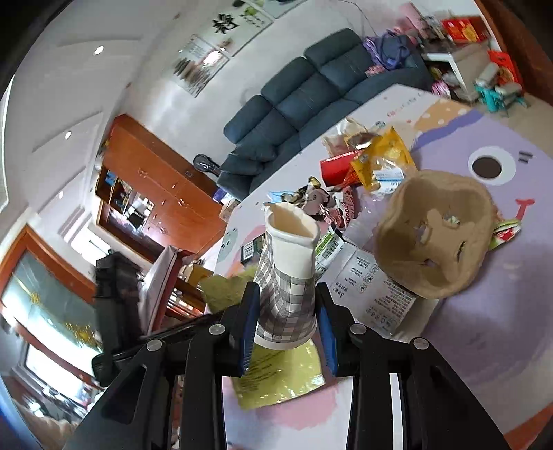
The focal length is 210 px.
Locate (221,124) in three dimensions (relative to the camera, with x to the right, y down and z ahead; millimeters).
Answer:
(-766, -1344, 2182)

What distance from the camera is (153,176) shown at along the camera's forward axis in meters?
2.208

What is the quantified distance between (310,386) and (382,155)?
0.256 metres

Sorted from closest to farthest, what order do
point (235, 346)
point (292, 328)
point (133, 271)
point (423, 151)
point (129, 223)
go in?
1. point (235, 346)
2. point (292, 328)
3. point (133, 271)
4. point (423, 151)
5. point (129, 223)

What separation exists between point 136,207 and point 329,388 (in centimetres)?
350.1

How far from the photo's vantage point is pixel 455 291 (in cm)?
10.3

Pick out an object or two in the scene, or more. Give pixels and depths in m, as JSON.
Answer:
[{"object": "checkered paper cup", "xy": [287, 277], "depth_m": 0.097}, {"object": "brown pulp tray", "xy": [435, 235], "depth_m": 0.154}]

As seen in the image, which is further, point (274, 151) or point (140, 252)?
point (140, 252)

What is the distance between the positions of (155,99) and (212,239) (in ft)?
6.929

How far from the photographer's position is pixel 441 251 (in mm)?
143

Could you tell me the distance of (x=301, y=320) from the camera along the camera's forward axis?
4.17 inches

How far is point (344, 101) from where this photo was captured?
1.567 metres

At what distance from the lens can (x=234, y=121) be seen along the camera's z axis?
6.535 ft

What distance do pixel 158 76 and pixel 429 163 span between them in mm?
2891

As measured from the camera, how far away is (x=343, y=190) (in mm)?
263

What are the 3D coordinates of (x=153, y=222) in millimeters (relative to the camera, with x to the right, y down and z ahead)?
(-1973, -227, 2701)

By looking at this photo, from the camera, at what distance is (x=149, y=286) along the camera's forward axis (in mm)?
1046
